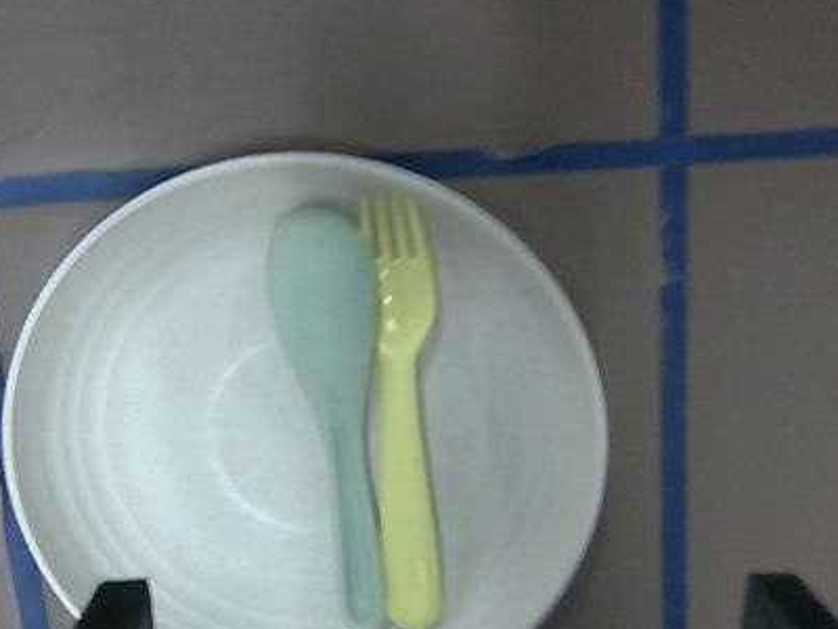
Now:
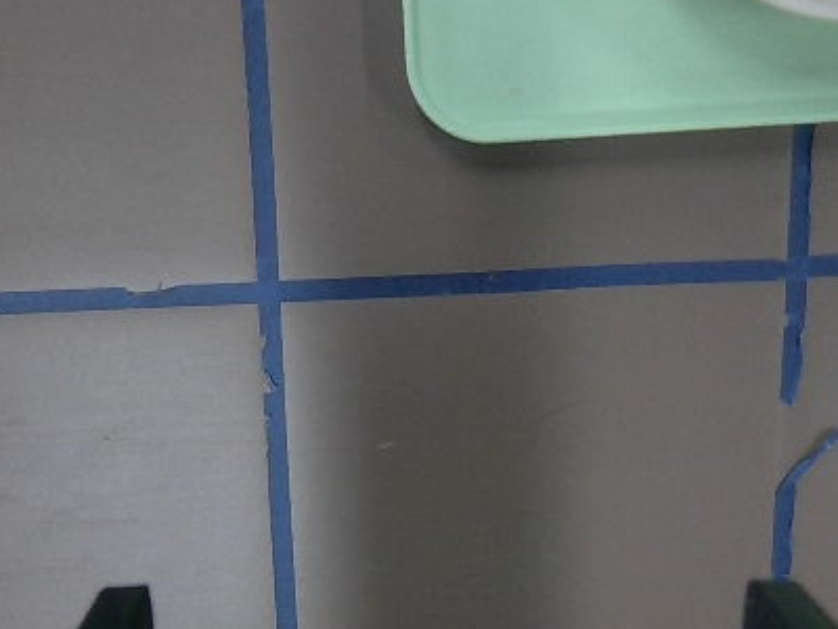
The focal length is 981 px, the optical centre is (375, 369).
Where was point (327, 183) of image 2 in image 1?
[751, 0]
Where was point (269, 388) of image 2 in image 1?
[654, 278]
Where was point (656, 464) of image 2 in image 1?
out of view
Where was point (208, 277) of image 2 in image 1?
[586, 131]
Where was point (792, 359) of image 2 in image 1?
out of view
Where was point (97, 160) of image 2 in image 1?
out of view
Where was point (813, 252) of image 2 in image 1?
out of view
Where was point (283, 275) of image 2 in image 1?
[684, 127]
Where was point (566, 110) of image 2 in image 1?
out of view
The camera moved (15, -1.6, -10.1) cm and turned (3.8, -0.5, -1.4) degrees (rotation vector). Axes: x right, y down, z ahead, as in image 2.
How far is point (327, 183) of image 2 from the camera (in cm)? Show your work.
Same point in image 1: (751, 0)
Lens distortion: small
Corrected for the turn = (751, 0) rotated by (-3.8, 0.5, 1.4) degrees = (760, 81)
Shift in x = 760 − 327 = 433 px
Pixels from centre = 760 − 375 = 385 px
Depth = (focal length × move right − pixels from centre × move ahead) / shift = (981 × 15 − 385 × (-10.1)) / 433 = (14715 − (-3888.5)) / 433 = 18603.5 / 433 = 43.0 cm
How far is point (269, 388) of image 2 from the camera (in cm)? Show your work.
Same point in image 1: (654, 278)
Lens distortion: small
Corrected for the turn = (654, 278) rotated by (-3.8, 0.5, 1.4) degrees = (664, 350)
Shift in x = 664 − 269 = 395 px
Pixels from centre = 664 − 375 = 289 px
Depth = (focal length × move right − pixels from centre × move ahead) / shift = (981 × 15 − 289 × (-10.1)) / 395 = (14715 − (-2918.9)) / 395 = 17633.9 / 395 = 44.6 cm
